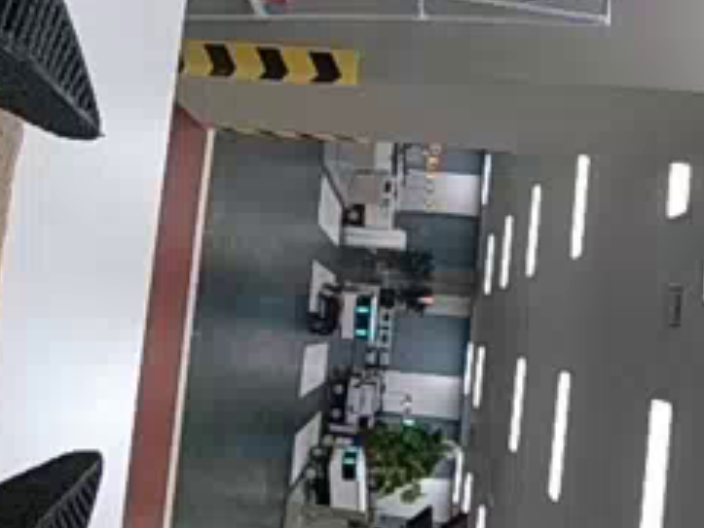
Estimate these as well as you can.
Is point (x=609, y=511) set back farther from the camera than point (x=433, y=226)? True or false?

False

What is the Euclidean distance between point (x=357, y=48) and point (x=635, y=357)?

Roughly 3.36 m

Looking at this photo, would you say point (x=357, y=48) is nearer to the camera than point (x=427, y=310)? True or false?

True

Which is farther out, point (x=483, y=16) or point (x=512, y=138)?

Point (x=512, y=138)

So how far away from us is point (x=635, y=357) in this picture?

Roughly 4.51 m

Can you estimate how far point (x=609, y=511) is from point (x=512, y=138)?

Roughly 3.35 m

